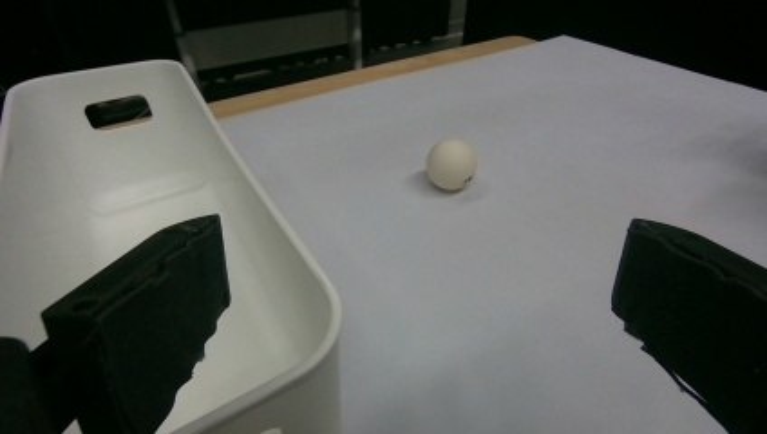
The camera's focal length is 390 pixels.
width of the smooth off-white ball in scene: 4 centimetres.
